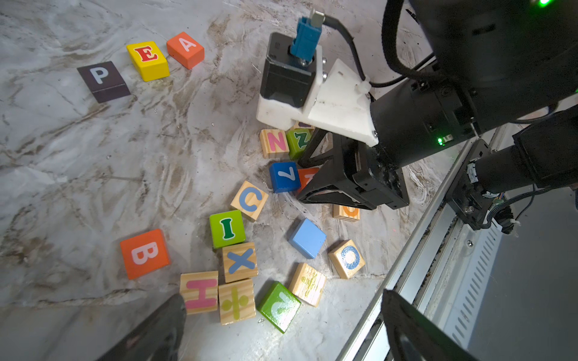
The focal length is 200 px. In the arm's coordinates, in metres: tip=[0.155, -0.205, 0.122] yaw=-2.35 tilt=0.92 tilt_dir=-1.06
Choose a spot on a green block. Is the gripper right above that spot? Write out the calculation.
Green block: at (280, 305)
Where the gripper would land: (247, 291)
Gap right in the picture ≈ 0.030 m
Gap up in the picture ≈ -0.011 m
Picture right, in the arm's axes = (cos(yaw), sin(yaw)) = (cos(-2.35), sin(-2.35)) = (-0.703, -0.711)
Picture up, in the arm's axes = (-sin(yaw), cos(yaw)) = (0.711, -0.703)
Move = gap right · picture right + gap up · picture up = 0.030 · (-0.703, -0.711) + (-0.011) · (0.711, -0.703) = (-0.029, -0.014) m
Target = tip + move = (0.155, -0.205) + (-0.029, -0.014) = (0.126, -0.219) m
Length of the move = √((-0.029)² + (-0.014)²) = 0.032 m
Lined up (within 0.02 m)? 0.032 ≥ 0.02, so no
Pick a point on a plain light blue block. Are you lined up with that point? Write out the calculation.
Plain light blue block: at (308, 237)
Where the gripper would land: (247, 291)
Gap right in the picture ≈ 0.060 m
Gap up in the picture ≈ 0.048 m
Picture right, in the arm's axes = (cos(yaw), sin(yaw)) = (cos(-2.35), sin(-2.35)) = (-0.703, -0.711)
Picture up, in the arm's axes = (-sin(yaw), cos(yaw)) = (0.711, -0.703)
Move = gap right · picture right + gap up · picture up = 0.060 · (-0.703, -0.711) + 0.048 · (0.711, -0.703) = (-0.008, -0.076) m
Target = tip + move = (0.155, -0.205) + (-0.008, -0.076) = (0.147, -0.281) m
Length of the move = √((-0.008)² + (-0.076)²) = 0.076 m
Lined up (within 0.02 m)? 0.076 ≥ 0.02, so no
